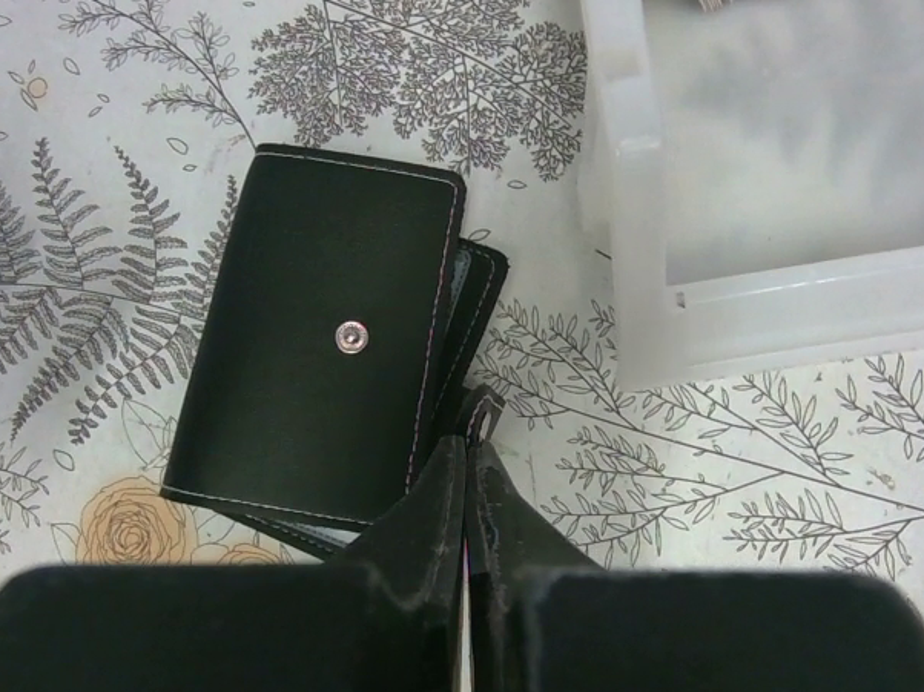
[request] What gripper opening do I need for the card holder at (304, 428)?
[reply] 6.8 cm
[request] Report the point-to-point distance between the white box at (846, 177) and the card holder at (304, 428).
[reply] 17.1 cm
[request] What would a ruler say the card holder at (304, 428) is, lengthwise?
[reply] 10.5 cm
